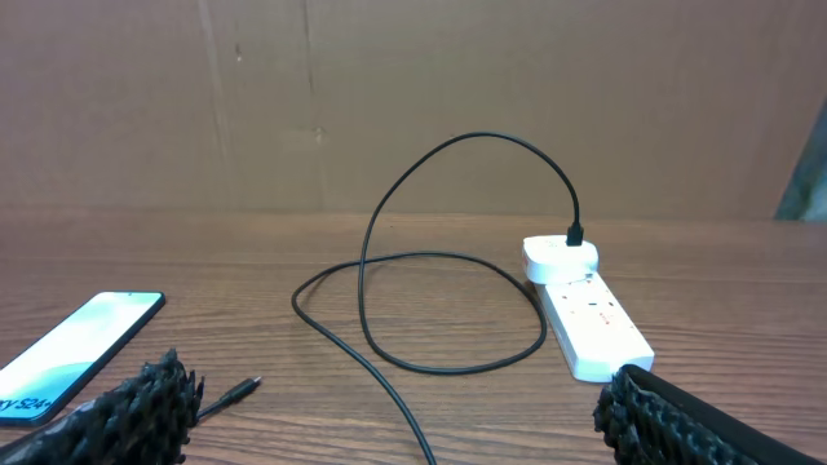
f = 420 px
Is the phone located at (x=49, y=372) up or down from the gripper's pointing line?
down
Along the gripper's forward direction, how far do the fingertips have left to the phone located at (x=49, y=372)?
18.4 centimeters
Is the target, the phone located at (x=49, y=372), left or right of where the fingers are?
left
